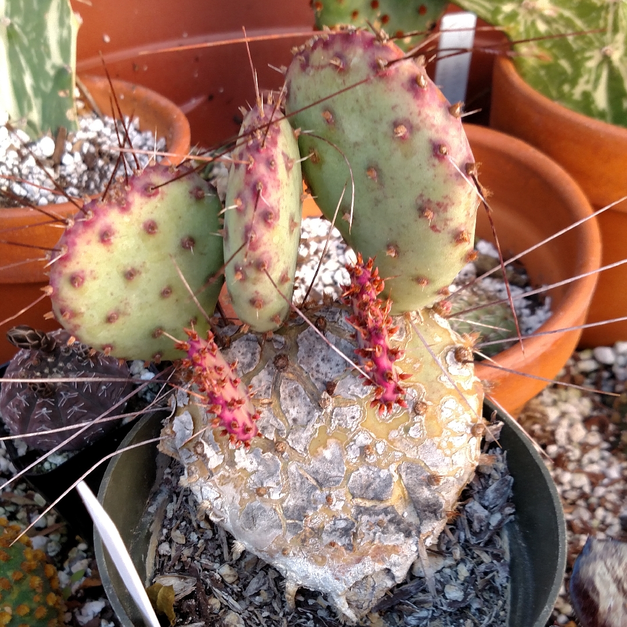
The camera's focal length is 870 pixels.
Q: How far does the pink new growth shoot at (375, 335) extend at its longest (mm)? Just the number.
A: 35
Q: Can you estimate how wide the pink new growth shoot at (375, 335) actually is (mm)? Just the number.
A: 9
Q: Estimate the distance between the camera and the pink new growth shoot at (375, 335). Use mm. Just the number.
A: 189
